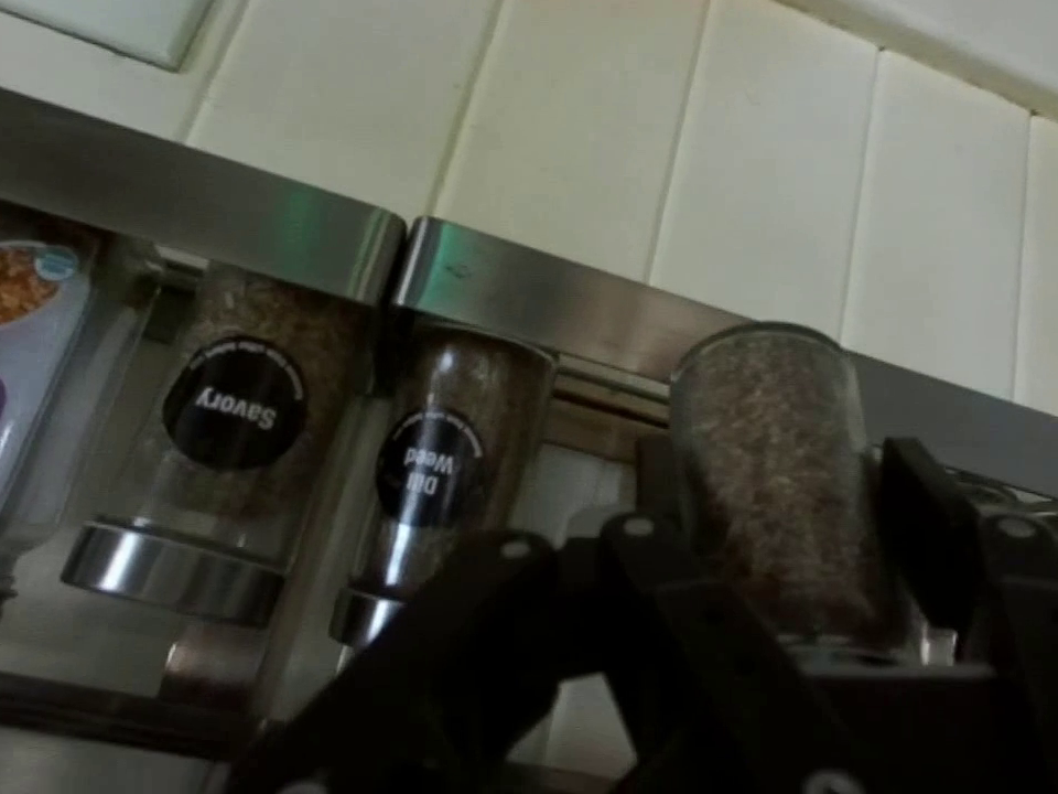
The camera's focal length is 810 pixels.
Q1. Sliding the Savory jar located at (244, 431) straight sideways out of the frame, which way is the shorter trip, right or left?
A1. left

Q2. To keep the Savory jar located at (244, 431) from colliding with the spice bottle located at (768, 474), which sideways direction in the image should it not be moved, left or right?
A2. right

